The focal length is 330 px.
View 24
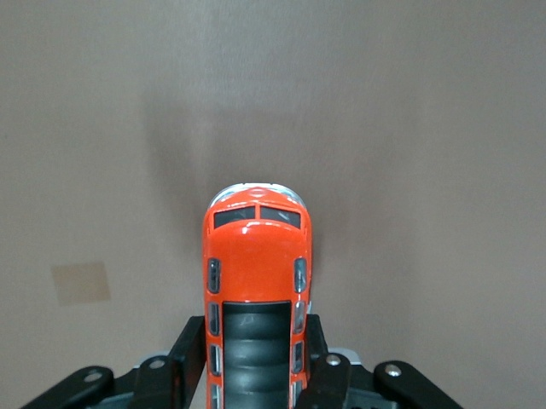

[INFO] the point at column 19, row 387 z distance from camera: 0.180 m
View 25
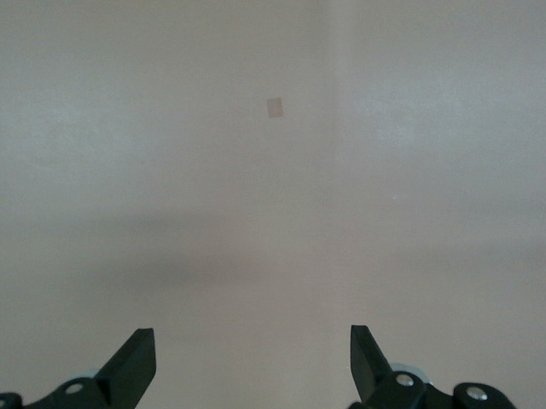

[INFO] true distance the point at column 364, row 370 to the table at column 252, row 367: 0.520 m
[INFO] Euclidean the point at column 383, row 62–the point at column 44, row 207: 0.593 m
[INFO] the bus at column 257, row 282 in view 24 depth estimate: 0.134 m
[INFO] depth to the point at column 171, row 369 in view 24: 0.113 m
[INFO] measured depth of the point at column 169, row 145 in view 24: 0.165 m
